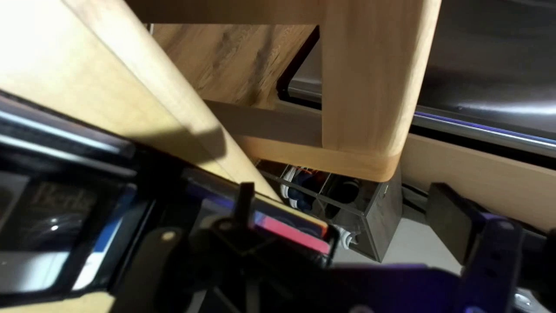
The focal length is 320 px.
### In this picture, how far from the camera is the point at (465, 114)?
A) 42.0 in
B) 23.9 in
A) 42.0 in

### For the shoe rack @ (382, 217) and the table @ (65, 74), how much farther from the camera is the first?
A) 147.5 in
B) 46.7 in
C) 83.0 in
B) 46.7 in

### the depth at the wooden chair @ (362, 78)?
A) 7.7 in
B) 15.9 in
A) 7.7 in

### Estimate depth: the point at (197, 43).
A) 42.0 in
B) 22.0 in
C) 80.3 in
A) 42.0 in

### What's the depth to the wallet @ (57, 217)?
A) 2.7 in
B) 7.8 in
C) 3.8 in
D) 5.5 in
D) 5.5 in

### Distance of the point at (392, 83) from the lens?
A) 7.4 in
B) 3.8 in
A) 7.4 in

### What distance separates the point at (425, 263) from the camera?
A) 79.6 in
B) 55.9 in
B) 55.9 in

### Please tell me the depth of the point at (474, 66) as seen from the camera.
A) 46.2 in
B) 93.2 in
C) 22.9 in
A) 46.2 in

